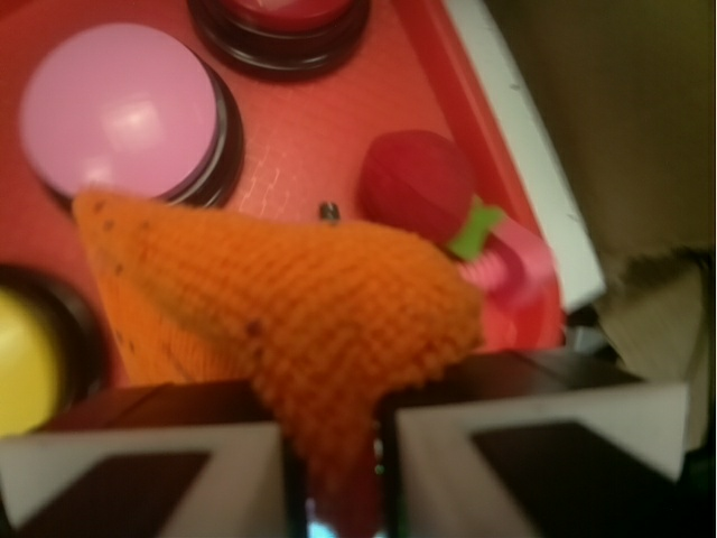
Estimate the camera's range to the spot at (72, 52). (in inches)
Estimated at 4.8 inches.
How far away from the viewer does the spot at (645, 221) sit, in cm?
18.3 centimeters or so.
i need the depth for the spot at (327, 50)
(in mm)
Close to 166 millimeters.
